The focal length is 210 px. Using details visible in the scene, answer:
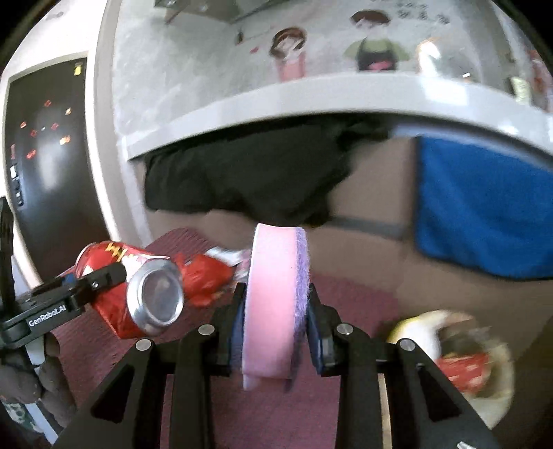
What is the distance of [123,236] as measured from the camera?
800 mm

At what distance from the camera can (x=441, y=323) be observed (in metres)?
0.23

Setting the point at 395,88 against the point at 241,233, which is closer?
the point at 395,88

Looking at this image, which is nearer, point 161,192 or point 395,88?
point 395,88

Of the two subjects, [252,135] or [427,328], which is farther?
[252,135]

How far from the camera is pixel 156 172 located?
0.55 metres

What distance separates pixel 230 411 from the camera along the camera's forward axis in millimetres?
175

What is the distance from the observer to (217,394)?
0.20 meters

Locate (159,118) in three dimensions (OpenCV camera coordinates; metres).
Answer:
(-0.525, -0.526, 0.760)

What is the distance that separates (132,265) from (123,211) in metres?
0.79

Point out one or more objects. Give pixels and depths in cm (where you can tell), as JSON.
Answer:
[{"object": "pink sponge", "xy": [277, 304], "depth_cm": 9.3}, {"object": "yellow bag", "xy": [449, 349]}]

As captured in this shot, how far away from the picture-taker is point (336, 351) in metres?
0.07

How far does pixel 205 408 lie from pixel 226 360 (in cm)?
2.4

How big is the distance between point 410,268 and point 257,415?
0.30 m

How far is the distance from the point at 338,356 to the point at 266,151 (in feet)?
1.02

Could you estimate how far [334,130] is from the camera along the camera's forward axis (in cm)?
23.9

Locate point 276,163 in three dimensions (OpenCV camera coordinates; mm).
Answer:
(2, -110, 316)

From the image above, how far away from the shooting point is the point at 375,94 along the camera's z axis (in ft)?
0.64
